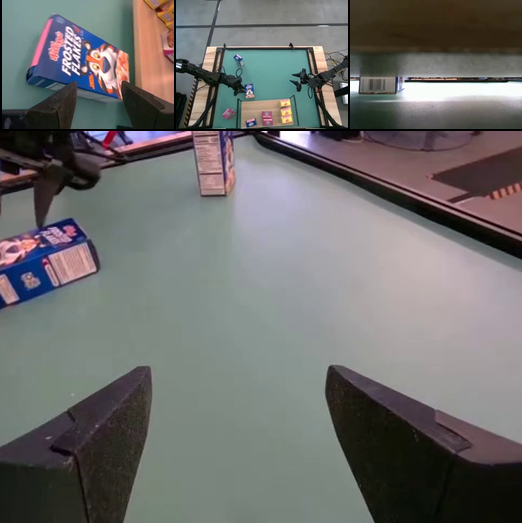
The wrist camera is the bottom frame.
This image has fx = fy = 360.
is the gripper right of the box located at (32,259) yes
fingertips to the box located at (32,259), forward component along the tool axis only? Roughly is fine. 11 inches
